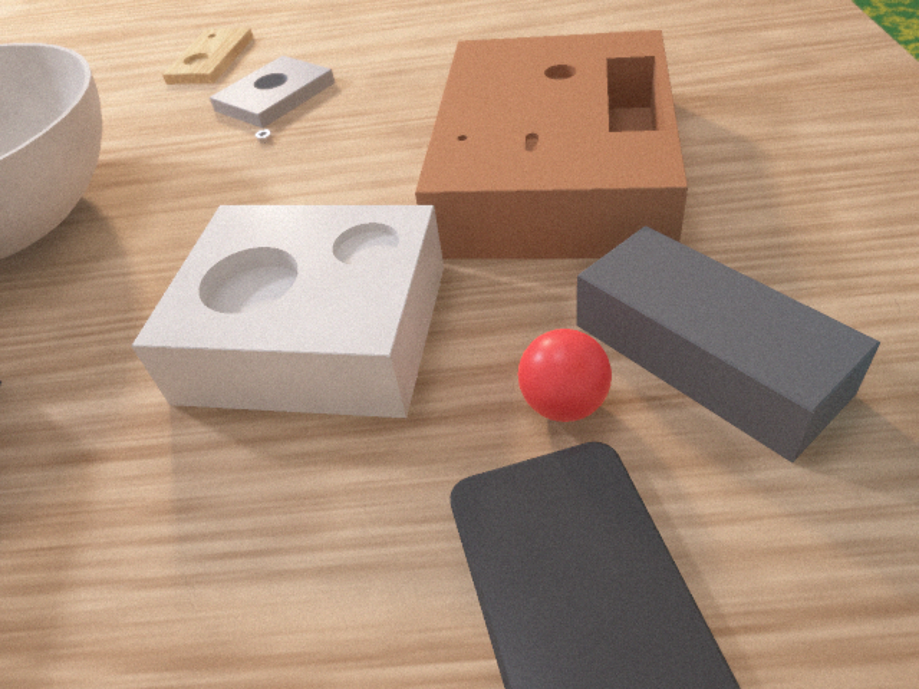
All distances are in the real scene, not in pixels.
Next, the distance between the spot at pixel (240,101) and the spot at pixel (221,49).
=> about 11.3 centimetres
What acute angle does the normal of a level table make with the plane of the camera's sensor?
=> about 46°
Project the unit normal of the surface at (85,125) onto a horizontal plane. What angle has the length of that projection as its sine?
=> about 78°
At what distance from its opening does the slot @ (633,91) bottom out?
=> about 3.5 centimetres
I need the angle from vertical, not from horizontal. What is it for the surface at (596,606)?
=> about 90°
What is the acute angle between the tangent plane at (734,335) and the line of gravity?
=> about 90°
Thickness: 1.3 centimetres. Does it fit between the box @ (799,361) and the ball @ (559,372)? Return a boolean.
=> true
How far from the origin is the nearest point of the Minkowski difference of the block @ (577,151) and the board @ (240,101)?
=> about 11.6 centimetres
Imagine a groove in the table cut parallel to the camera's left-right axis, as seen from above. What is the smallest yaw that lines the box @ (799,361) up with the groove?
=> about 49°
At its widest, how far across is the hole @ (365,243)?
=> about 3.3 centimetres
